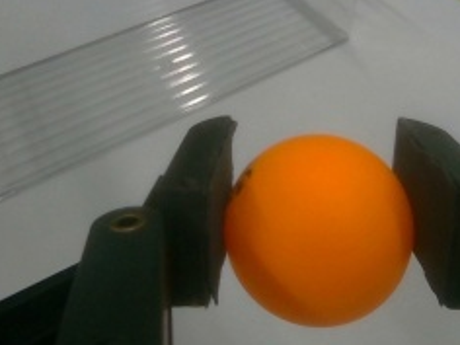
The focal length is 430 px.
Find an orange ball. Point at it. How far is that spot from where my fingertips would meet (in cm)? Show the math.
Where the fingertips would meet: at (307, 145), depth ≈ 11.2 cm
Orange ball: at (318, 213), depth ≈ 7.9 cm
Ahead = object depth − fingertip depth = 7.9 − 11.2 = -3.3 cm
Right of the fingertips ≈ 0.0 cm
Down from the fingertips ≈ 1.1 cm
Straight-line distance = √(ahead² + right² + down²) = √((-3.3)² + 0.0² + 1.1²) = 3.5 cm
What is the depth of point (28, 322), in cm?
6.1
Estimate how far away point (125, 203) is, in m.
0.221
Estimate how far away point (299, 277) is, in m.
0.078
